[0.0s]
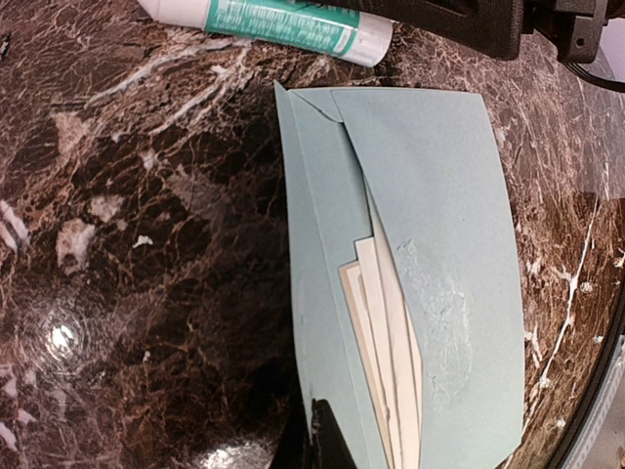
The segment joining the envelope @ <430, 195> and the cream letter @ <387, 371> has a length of 72 mm.
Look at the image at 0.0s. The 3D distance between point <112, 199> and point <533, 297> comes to 215 mm.
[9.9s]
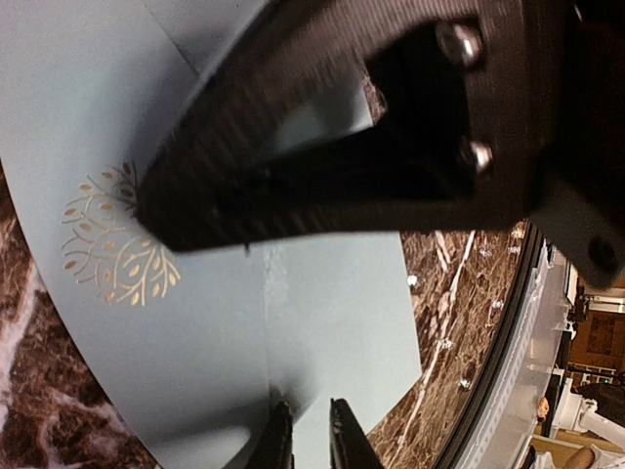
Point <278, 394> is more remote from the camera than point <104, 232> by 30 mm.
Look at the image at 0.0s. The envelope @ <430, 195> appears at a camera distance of 131 mm.
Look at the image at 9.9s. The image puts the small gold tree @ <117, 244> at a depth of 65 mm.
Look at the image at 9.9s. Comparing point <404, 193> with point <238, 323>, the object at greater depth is point <238, 323>.
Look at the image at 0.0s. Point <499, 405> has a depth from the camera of 150 mm.
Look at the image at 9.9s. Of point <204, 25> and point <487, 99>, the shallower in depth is point <487, 99>.
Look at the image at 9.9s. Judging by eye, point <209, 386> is 79 mm from the camera.
